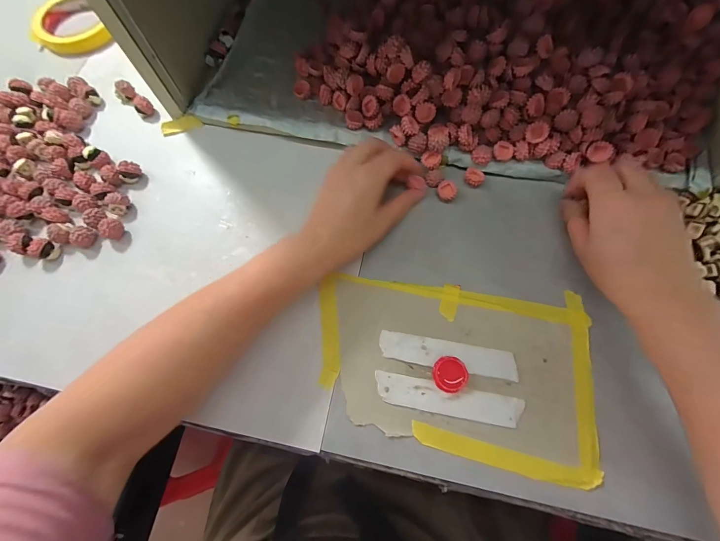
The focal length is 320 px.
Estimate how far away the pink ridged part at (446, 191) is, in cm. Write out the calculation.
Endpoints: (446, 180), (446, 202)
Actual size ~ 2.3 cm
Size in pixels = 202 - 180 = 22 px
Depth = focal length * actual size / size in pixels = 320 * 2.3 / 22 = 33.5 cm
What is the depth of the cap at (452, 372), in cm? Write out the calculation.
Endpoints: (450, 356), (450, 393)
Actual size ~ 3.1 cm
Size in pixels = 393 - 356 = 37 px
Depth = focal length * actual size / size in pixels = 320 * 3.1 / 37 = 26.8 cm
